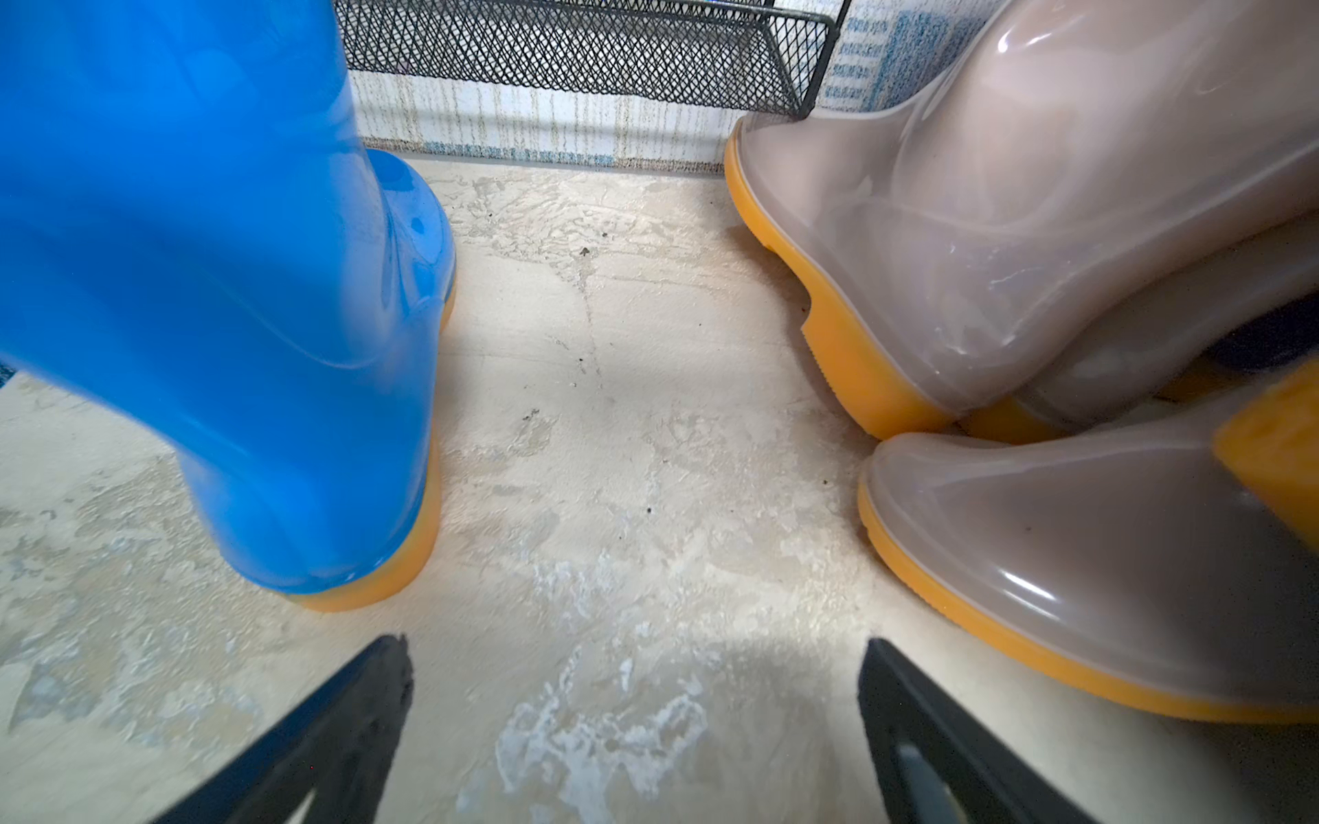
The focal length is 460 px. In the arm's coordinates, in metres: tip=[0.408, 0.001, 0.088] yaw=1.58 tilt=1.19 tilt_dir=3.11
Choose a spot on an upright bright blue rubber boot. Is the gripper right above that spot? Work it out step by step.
Upright bright blue rubber boot: at (213, 285)
Going straight down, the gripper lands at: (619, 721)
Error right in the image ≈ -0.075 m
Error up in the image ≈ 0.039 m
Image right, in the arm's axes = (cos(yaw), sin(yaw)) = (cos(1.58), sin(1.58)) = (-0.009, 1.000)
Image up, in the arm's axes = (-sin(yaw), cos(yaw)) = (-1.000, -0.009)
Move = error right · image right + error up · image up = -0.075 · (-0.009, 1.000) + 0.039 · (-1.000, -0.009) = (-0.038, -0.075) m
Goal = tip + move = (0.408, 0.001) + (-0.038, -0.075) = (0.370, -0.074) m
Distance to move = √((-0.038)² + (-0.075)²) = 0.084 m
Lined up (within 0.02 m)? 0.084 ≥ 0.02, so no
